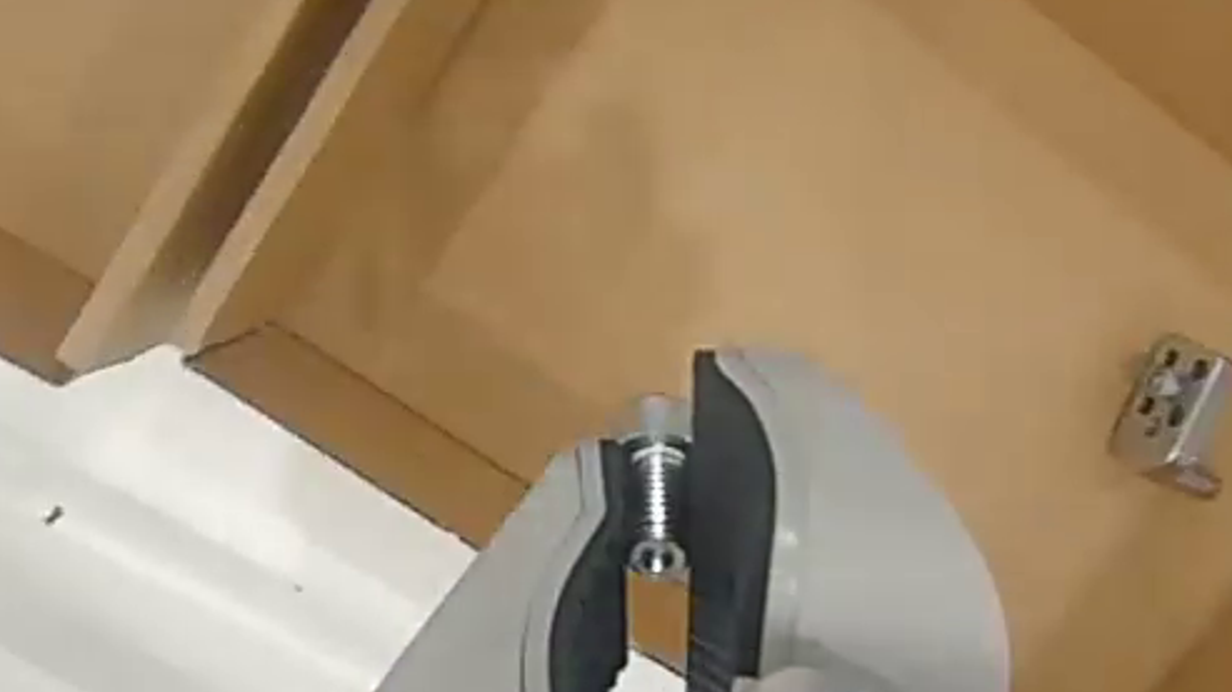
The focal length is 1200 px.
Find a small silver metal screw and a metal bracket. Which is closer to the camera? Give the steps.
Small silver metal screw: pixel (655, 493), depth ≈ 12.5 cm
Metal bracket: pixel (1180, 418), depth ≈ 35.3 cm
Depths: 12.5 < 35.3
Closer to the camera: small silver metal screw
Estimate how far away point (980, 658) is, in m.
0.10
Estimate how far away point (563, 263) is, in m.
0.35
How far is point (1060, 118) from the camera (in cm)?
35.1
